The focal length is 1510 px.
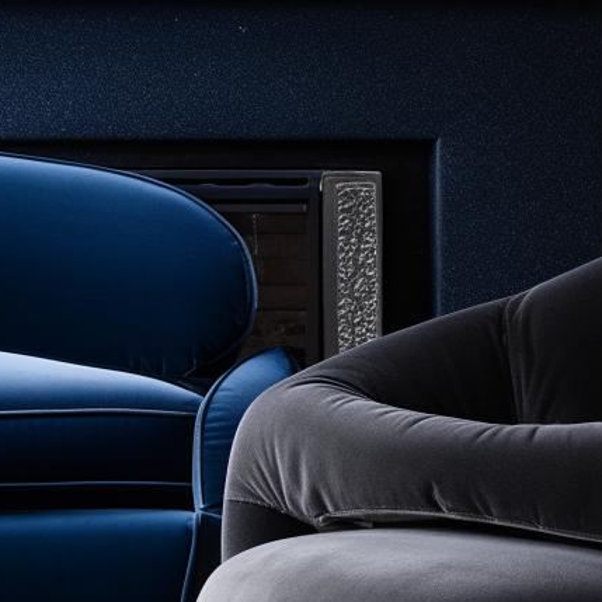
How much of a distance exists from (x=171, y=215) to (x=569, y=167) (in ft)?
3.21

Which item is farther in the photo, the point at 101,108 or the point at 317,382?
the point at 101,108

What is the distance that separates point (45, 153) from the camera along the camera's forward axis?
319cm

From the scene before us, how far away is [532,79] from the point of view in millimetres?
3196

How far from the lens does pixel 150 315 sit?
2.63 meters

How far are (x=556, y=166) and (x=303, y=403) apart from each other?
5.18ft

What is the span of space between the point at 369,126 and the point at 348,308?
15.5 inches

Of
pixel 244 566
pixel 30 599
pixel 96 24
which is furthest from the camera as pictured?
pixel 96 24

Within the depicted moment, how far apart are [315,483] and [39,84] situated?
1.65 m

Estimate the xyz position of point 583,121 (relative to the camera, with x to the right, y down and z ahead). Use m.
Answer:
(0.59, -0.38, 3.21)

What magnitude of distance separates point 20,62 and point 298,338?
0.85 m

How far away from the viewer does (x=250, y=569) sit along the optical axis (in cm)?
156

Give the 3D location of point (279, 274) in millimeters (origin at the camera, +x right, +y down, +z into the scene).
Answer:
(-46, -59, 3294)

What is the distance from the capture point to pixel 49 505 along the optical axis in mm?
2297

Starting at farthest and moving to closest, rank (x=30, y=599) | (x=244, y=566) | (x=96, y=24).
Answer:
(x=96, y=24)
(x=30, y=599)
(x=244, y=566)

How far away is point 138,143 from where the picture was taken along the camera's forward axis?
3196mm

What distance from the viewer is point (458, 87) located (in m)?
3.19

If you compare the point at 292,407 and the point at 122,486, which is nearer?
the point at 292,407

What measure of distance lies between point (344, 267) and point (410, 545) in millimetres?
1744

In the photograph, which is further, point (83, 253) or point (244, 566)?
point (83, 253)

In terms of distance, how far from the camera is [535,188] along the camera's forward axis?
10.5 feet

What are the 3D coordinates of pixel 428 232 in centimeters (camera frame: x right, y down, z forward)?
(27, -15, 327)

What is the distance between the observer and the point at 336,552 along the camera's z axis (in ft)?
5.02
